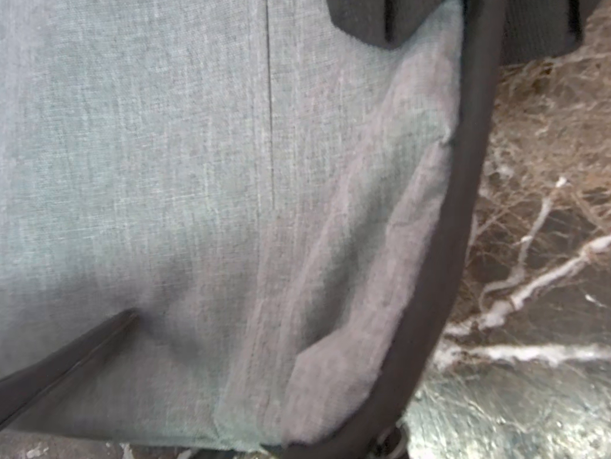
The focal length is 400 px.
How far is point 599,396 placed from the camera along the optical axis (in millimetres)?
123

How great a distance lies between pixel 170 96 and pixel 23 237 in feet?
0.262

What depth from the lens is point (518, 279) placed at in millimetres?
133

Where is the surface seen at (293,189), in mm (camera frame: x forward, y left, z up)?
(127, 3, 12)

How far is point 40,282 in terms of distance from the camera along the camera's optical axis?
0.167m

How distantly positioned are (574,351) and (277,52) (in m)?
0.138

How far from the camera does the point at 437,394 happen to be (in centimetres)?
14.4

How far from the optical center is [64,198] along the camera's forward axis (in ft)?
0.531

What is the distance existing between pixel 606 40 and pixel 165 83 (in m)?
0.154

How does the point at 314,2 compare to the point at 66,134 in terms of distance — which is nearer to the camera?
the point at 314,2

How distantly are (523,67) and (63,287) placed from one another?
0.186m

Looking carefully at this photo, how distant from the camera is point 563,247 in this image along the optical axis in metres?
0.128

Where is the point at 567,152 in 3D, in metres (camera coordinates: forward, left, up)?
(0.127, -0.094, 0.026)

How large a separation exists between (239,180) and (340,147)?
3.6 cm

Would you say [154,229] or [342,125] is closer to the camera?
[342,125]

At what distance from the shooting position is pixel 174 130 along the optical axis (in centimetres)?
14.3

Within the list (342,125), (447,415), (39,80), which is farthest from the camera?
(39,80)

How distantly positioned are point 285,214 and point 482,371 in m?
0.089

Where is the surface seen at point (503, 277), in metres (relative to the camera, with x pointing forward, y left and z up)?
(0.135, -0.073, -0.016)

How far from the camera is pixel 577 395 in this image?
0.126 meters

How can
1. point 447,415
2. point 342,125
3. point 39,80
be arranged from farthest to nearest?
point 39,80 → point 447,415 → point 342,125

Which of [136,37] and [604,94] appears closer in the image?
[604,94]

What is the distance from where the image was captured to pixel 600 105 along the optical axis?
0.403ft
